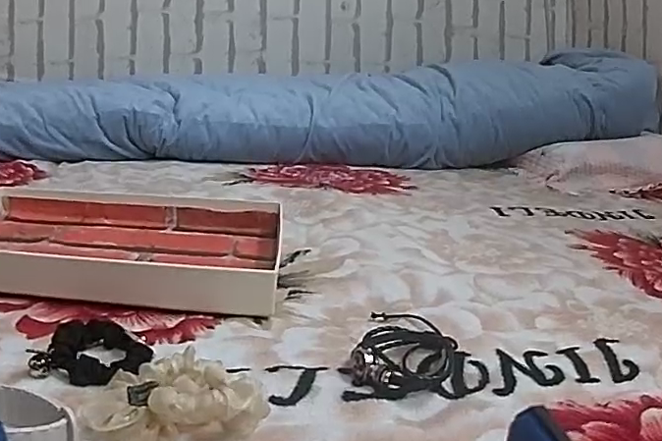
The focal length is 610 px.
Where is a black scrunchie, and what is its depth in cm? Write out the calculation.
Position in the image: (69, 358)
Edge pixels: (34, 355), (153, 350)
Apparent size = sqrt((153 - 34)^2 + (355 - 350)^2) = 119 px
Actual size: about 7.1 cm
Distance from the camera = focal length * actual size / apparent size = 610 * 7.1 / 119 = 36.4 cm
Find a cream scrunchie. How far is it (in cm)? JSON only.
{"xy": [194, 398], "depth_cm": 25.2}
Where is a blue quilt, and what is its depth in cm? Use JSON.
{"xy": [484, 110], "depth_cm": 106.3}
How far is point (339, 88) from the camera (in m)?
1.15
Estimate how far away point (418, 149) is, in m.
1.08
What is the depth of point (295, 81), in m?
1.20
